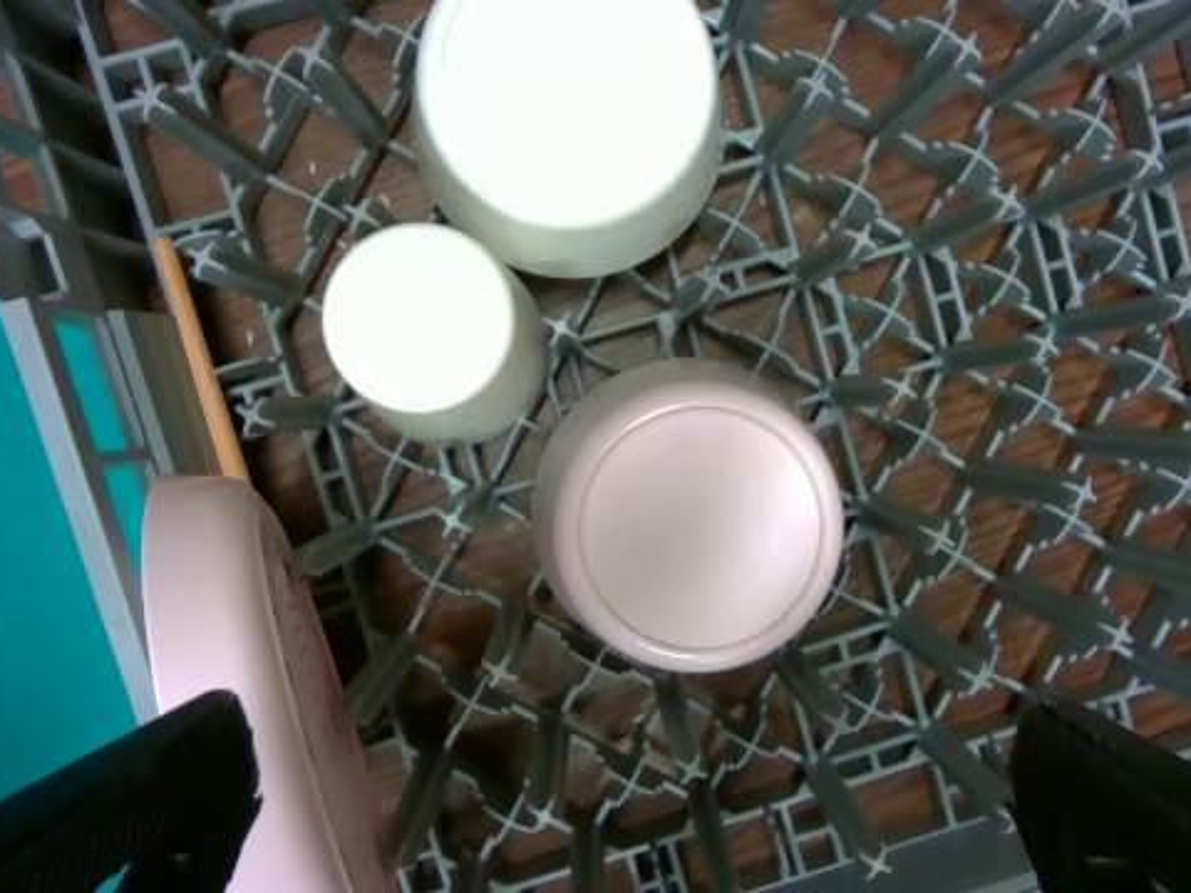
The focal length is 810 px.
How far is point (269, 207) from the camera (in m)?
0.342
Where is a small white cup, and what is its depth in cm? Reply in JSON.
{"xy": [428, 311], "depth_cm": 23.9}
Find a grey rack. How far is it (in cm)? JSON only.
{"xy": [929, 318], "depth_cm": 34.7}
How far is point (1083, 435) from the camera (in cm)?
34.9
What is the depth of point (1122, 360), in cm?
34.7
